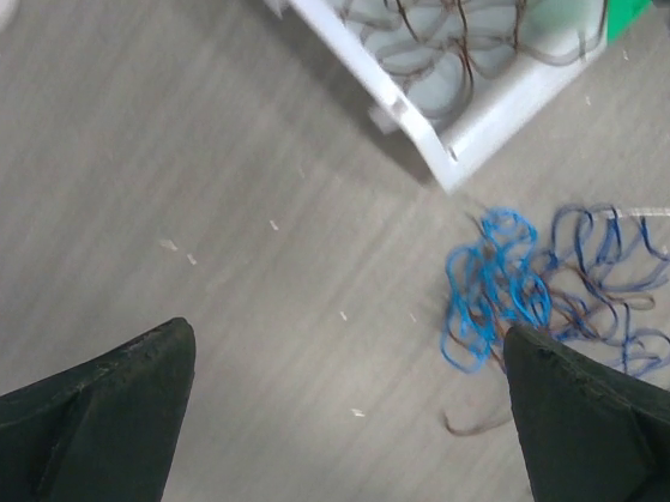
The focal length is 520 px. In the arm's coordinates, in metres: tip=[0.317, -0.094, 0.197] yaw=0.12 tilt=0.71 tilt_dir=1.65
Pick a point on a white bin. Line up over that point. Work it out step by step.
White bin: pixel (456, 134)
Going straight down, the gripper lands at: (341, 249)
Offset right in the picture ≈ 0.063 m
Offset up in the picture ≈ 0.068 m
Picture right, in the arm's axes = (cos(yaw), sin(yaw)) = (cos(0.12), sin(0.12)) = (0.993, 0.120)
Picture up, in the arm's axes = (-sin(yaw), cos(yaw)) = (-0.120, 0.993)
Move = offset right × picture right + offset up × picture up = 0.063 × (0.993, 0.120) + 0.068 × (-0.120, 0.993) = (0.054, 0.075) m
Target = tip + move = (0.317, -0.094) + (0.054, 0.075) = (0.371, -0.019) m
Distance to move = √(0.054² + 0.075²) = 0.092 m
Lined up to begin with (within 0.02 m)? 0.092 ≥ 0.02, so no
